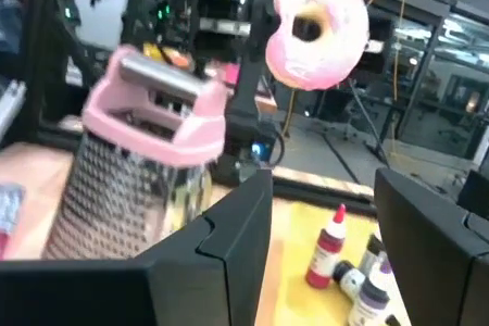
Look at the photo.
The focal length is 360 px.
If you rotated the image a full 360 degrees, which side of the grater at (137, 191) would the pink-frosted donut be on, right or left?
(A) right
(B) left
A
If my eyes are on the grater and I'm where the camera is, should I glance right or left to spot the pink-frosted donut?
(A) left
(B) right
B
